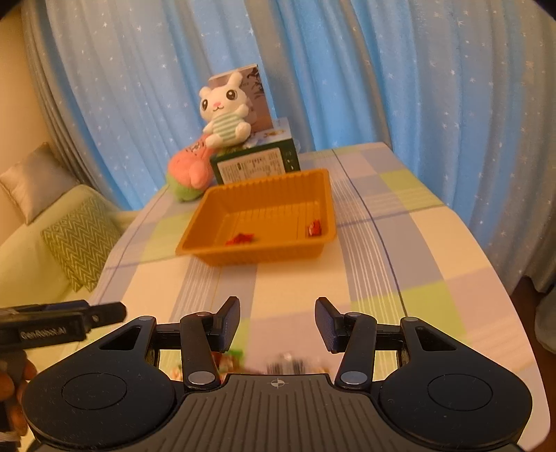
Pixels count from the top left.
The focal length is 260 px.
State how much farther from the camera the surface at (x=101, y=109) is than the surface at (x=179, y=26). 0.321 meters
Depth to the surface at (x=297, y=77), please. 0.702 meters
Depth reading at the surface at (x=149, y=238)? 0.617 meters
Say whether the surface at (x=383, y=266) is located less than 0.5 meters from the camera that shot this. yes
